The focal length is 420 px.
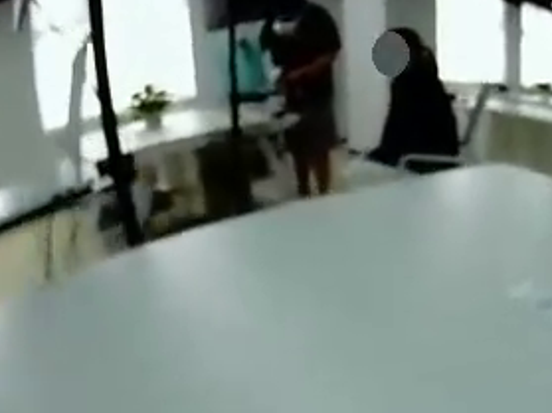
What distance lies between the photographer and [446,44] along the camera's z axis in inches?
165.82

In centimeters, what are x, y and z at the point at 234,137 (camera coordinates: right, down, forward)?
(-18.1, -29.8, 178.1)

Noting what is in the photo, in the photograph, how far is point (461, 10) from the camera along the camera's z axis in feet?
13.77

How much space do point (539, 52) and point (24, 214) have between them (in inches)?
230.55

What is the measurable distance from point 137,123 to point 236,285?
9.038ft

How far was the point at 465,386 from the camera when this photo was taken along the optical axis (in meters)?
0.30

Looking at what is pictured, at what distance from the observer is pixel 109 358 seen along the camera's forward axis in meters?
0.40

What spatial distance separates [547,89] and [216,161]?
160.57 inches

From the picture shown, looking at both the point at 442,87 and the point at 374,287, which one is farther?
the point at 442,87

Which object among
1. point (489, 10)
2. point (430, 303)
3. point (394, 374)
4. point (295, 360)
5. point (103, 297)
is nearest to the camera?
point (394, 374)

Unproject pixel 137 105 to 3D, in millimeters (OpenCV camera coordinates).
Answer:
(-965, -723, 2759)

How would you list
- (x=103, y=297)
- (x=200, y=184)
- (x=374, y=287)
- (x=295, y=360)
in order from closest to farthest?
(x=295, y=360) → (x=374, y=287) → (x=103, y=297) → (x=200, y=184)

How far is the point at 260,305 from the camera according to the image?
18.22 inches

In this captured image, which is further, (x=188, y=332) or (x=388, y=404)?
(x=188, y=332)

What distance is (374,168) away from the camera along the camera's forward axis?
72.72 inches

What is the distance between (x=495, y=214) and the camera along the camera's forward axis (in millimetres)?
654

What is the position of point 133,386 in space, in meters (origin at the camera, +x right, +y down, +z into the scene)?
(-0.139, 0.160, 0.351)

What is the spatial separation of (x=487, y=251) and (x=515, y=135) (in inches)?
116.10

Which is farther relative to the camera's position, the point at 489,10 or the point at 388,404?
the point at 489,10

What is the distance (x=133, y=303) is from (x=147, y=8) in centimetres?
369.4

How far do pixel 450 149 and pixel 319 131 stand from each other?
92.3cm

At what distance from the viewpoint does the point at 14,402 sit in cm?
33.9

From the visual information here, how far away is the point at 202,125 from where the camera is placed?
7.670 ft
